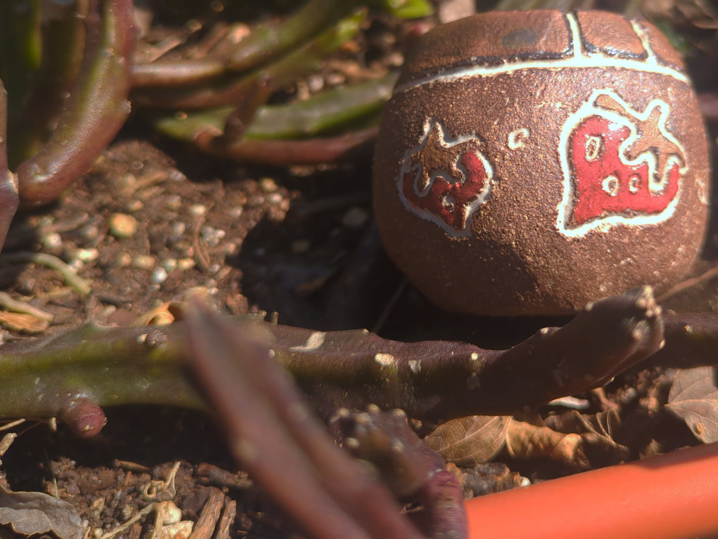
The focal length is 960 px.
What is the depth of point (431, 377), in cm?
16.2
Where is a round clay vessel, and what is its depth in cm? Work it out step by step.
Pixel: (541, 163)
Edge pixels: (373, 190), (703, 136)
Span in pixels = sqrt((703 - 373)^2 + (190 - 136)^2) = 334 px
Actual span: about 6.2 cm
Distance = focal length * actual span / span in pixels = 960 * 6.2 / 334 = 17.8 cm
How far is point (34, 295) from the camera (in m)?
0.20
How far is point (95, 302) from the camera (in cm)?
19.8
